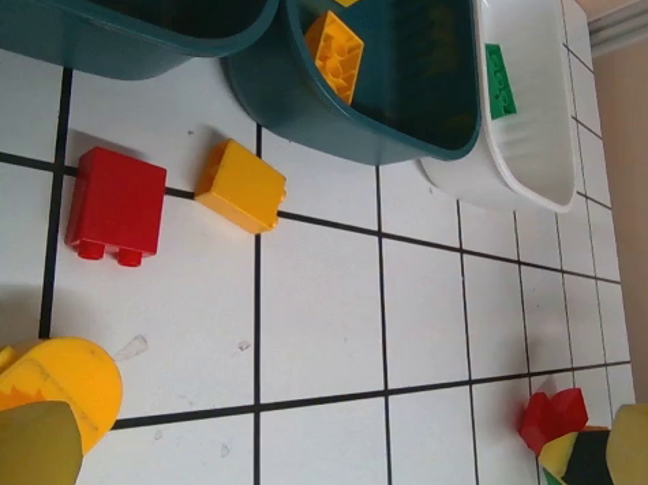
Question: If the red brick at (115, 205) started tipping sideways toward the orange brick at (240, 185), which side of the red brick at (115, 205), left or right as the camera sees it, would need a brace?
Answer: Right.

Question: In Hebrew reading order, which of the red brick at (115, 205) or the orange brick at (240, 185) would be read first?
Answer: The orange brick.

